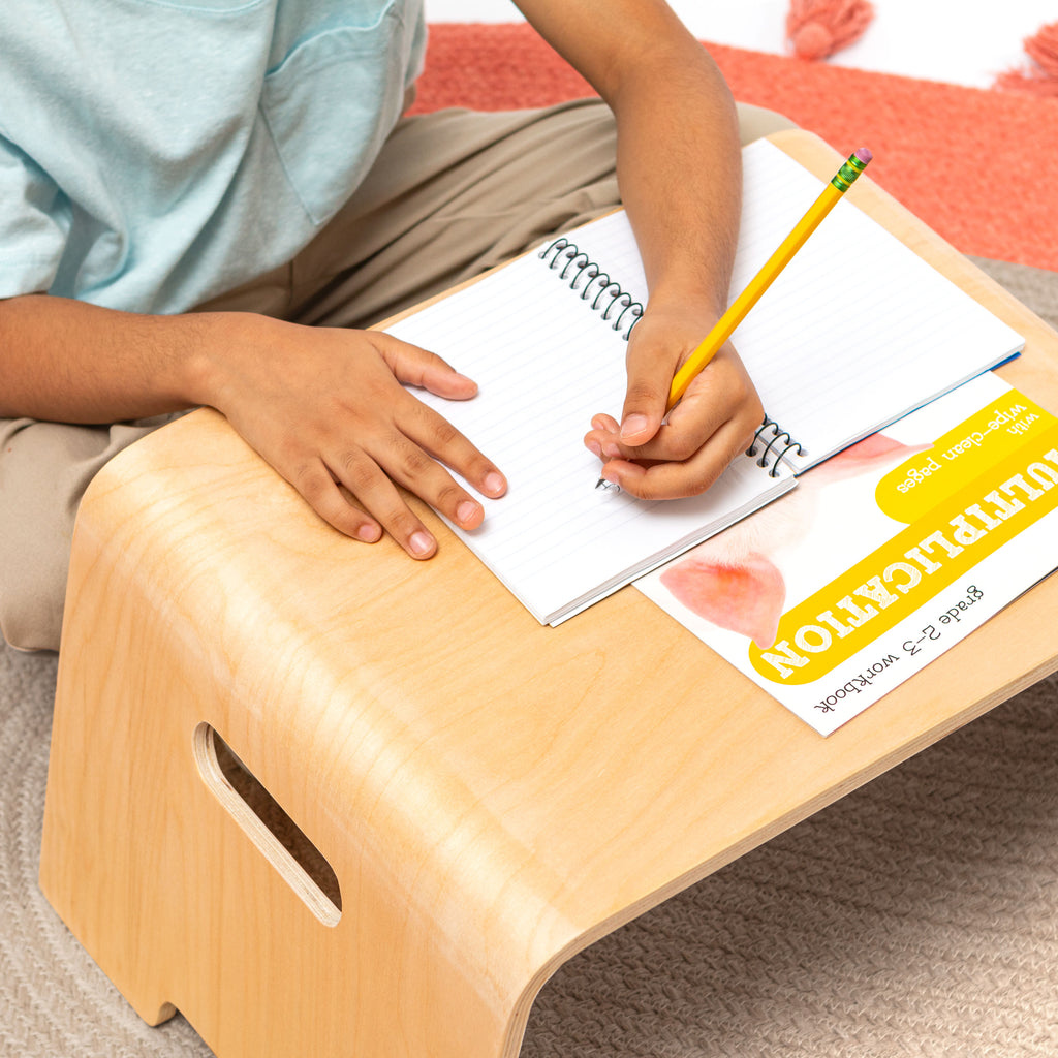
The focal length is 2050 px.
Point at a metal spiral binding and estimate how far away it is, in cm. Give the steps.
Pixel: (593, 284)
Edges: (549, 245), (634, 324)
Size in pixels = sqrt((634 - 549)^2 + (324 - 245)^2) = 116 px
Actual size ≈ 5.6 cm
Distance from the camera = focal length * actual size / size in pixels = 2050 * 5.6 / 116 = 99.0 cm
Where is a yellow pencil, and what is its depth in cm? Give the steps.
Pixel: (768, 274)
Edges: (666, 409), (866, 147)
Size in pixels = sqrt((866 - 666)^2 + (409 - 147)^2) = 330 px
Actual size ≈ 13.8 cm
Distance from the camera = focal length * actual size / size in pixels = 2050 * 13.8 / 330 = 85.7 cm
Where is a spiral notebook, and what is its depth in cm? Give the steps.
Pixel: (789, 347)
Edges: (483, 447), (954, 283)
Size in pixels = sqrt((954 - 483)^2 + (447 - 283)^2) = 499 px
Actual size ≈ 23.1 cm
Distance from the camera = focal length * actual size / size in pixels = 2050 * 23.1 / 499 = 94.9 cm
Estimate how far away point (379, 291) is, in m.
1.18
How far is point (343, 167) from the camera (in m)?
1.10
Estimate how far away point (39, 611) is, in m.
1.00
